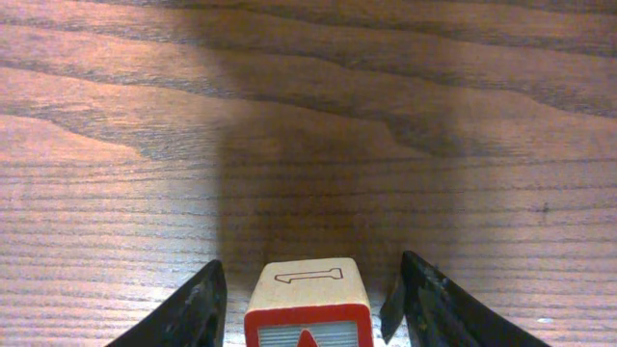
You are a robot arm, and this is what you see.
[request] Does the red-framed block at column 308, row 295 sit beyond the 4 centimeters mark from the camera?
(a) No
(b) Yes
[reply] b
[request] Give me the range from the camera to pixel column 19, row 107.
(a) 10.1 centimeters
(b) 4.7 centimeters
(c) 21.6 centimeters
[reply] a
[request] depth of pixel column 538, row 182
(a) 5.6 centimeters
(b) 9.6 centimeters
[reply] b
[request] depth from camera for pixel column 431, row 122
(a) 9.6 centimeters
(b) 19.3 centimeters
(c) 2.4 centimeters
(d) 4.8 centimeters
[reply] a
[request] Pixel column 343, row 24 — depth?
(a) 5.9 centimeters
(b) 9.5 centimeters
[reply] b
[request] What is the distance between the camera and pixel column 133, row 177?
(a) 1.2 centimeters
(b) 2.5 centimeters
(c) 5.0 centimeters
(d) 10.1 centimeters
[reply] d
